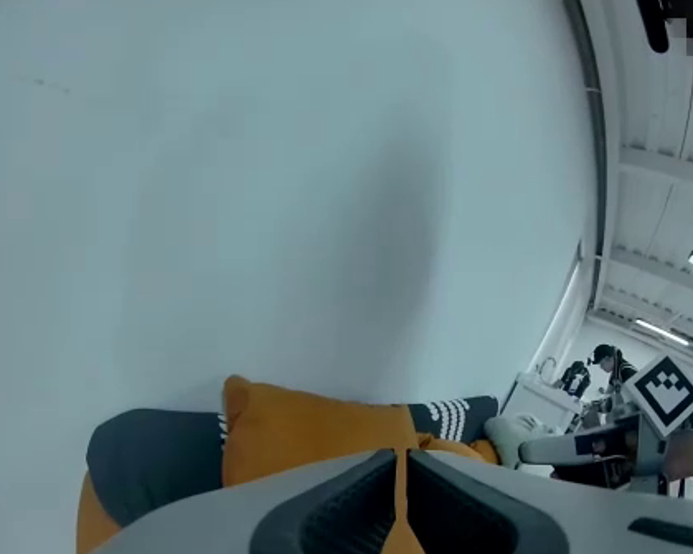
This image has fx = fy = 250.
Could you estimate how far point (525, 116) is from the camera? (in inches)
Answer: 26.3 in
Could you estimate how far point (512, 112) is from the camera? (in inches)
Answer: 24.4 in
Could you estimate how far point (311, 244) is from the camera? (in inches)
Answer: 15.7 in
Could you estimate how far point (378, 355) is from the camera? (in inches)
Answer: 21.0 in
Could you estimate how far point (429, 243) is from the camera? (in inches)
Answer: 21.4 in
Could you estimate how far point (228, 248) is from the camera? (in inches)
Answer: 13.2 in
